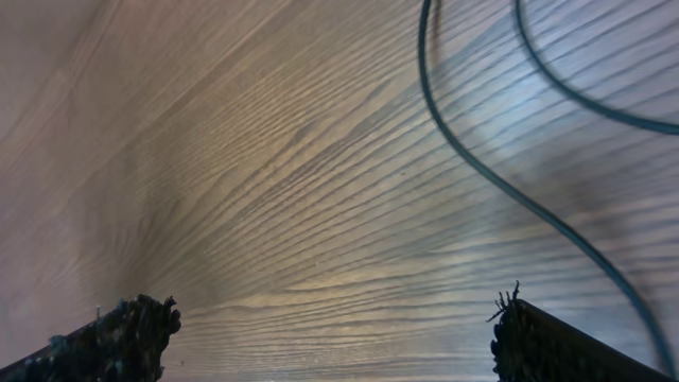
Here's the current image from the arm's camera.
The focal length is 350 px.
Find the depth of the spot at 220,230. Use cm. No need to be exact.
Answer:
About 34 centimetres.
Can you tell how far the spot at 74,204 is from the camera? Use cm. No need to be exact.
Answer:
About 50 centimetres.
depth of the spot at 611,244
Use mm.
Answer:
About 184 millimetres.
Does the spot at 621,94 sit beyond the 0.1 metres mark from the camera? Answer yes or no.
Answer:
Yes.
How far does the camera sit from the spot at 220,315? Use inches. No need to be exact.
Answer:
About 14 inches.
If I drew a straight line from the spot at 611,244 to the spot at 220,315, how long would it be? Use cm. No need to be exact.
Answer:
About 34 centimetres.
